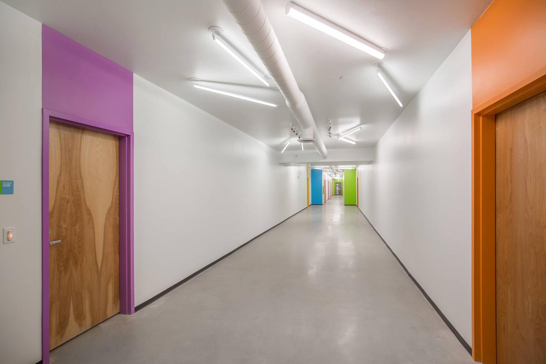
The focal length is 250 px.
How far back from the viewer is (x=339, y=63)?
2.81 meters

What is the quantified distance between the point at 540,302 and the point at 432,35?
2.26 meters

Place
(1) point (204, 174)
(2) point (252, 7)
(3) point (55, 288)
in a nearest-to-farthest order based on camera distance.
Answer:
(2) point (252, 7)
(3) point (55, 288)
(1) point (204, 174)

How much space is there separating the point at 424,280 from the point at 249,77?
3645 millimetres

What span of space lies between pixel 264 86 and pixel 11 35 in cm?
246

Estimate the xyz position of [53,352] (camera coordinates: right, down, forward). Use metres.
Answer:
(-2.04, 1.59, 2.31)

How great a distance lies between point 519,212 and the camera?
72.9 inches

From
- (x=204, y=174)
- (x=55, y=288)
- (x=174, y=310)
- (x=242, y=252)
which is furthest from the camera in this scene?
(x=242, y=252)

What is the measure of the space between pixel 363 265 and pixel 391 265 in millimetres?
550

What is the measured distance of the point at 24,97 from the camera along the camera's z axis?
203cm

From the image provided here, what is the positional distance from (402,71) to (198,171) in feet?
11.2

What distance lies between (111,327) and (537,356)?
375 centimetres

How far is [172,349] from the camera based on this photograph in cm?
238

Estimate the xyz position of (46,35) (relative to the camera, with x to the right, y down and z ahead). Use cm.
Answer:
(-199, -129, 218)

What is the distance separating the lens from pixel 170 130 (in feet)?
12.1

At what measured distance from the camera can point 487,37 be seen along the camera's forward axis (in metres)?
1.94

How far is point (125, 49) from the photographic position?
8.29 ft

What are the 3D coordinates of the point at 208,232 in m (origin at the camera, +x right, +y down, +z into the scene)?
(-1.23, 0.95, 4.70)

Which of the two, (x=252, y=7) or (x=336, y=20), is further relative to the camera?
(x=336, y=20)

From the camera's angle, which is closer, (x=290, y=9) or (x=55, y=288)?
(x=290, y=9)

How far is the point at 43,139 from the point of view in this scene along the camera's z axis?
7.10ft

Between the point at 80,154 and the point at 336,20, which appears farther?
the point at 80,154

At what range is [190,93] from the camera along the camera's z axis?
3.72 meters
